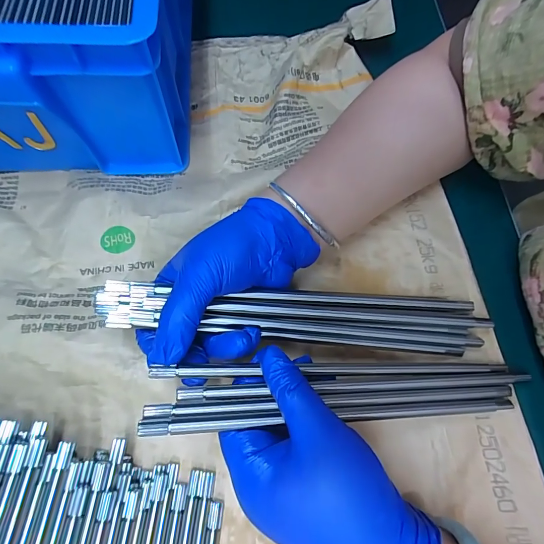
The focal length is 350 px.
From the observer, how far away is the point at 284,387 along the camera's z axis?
0.584 feet

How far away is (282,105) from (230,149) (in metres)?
0.058

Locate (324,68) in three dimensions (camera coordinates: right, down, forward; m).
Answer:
(0.048, -0.187, 0.319)

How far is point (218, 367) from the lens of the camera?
0.630 feet

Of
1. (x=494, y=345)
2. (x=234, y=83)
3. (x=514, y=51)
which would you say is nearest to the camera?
(x=514, y=51)

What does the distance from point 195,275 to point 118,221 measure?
123mm

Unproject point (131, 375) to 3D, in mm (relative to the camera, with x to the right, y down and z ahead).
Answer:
(-91, 67, 225)

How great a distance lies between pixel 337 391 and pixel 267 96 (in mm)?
269

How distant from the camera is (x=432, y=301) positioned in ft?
0.808

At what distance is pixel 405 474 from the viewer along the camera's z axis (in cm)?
21.7

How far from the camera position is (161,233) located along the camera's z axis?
0.880 feet

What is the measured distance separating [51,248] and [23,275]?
0.028 meters

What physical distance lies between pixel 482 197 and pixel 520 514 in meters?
0.227

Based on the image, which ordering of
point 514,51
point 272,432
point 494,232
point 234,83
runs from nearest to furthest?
point 272,432 < point 514,51 < point 494,232 < point 234,83

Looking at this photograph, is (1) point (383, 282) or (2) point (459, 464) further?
(1) point (383, 282)

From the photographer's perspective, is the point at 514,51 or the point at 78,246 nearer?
the point at 514,51

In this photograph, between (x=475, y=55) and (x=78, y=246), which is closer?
(x=475, y=55)

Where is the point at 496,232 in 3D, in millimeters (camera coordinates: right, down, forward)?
(185, -32, 286)

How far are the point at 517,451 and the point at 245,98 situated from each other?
1.151ft

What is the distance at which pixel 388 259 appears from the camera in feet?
0.895

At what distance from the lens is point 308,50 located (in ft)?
1.017

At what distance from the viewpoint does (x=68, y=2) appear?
38.2cm
